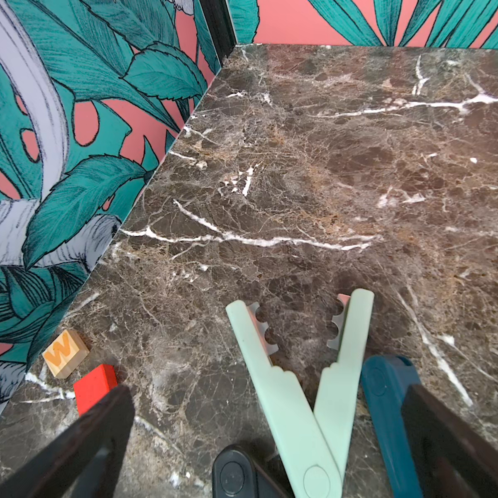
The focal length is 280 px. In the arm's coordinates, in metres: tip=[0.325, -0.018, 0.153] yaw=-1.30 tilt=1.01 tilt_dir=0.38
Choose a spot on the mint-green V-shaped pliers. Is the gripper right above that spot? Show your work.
Mint-green V-shaped pliers: pixel (312, 434)
Spot straight below the gripper: (294, 408)
Error right in the picture: about 0.012 m
Error up in the picture: about -0.015 m
Picture right, in the arm's axes = (cos(yaw), sin(yaw)) = (cos(-1.30), sin(-1.30)) = (0.267, -0.964)
Picture up, in the arm's axes = (-sin(yaw), cos(yaw)) = (0.964, 0.267)
Move = error right * picture right + error up * picture up = 0.012 * (0.267, -0.964) + (-0.015) * (0.964, 0.267) = (-0.011, -0.016) m
New position = tip + move = (0.325, -0.018) + (-0.011, -0.016) = (0.314, -0.034) m
Length of the move = sqrt((-0.011)^2 + (-0.016)^2) = 0.019 m
Lined up (within 0.02 m)? 0.019 < 0.02, so yes
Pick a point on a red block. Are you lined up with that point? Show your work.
Red block: pixel (99, 381)
Spot straight below the gripper: (294, 408)
Error right in the picture: about -0.168 m
Error up in the picture: about 0.021 m
Picture right, in the arm's axes = (cos(yaw), sin(yaw)) = (cos(-1.30), sin(-1.30)) = (0.267, -0.964)
Picture up, in the arm's axes = (-sin(yaw), cos(yaw)) = (0.964, 0.267)
Move = error right * picture right + error up * picture up = -0.168 * (0.267, -0.964) + 0.021 * (0.964, 0.267) = (-0.025, 0.168) m
New position = tip + move = (0.325, -0.018) + (-0.025, 0.168) = (0.300, 0.150) m
Length of the move = sqrt((-0.025)^2 + 0.168^2) = 0.170 m
Lined up (within 0.02 m)? 0.170 >= 0.02, so no
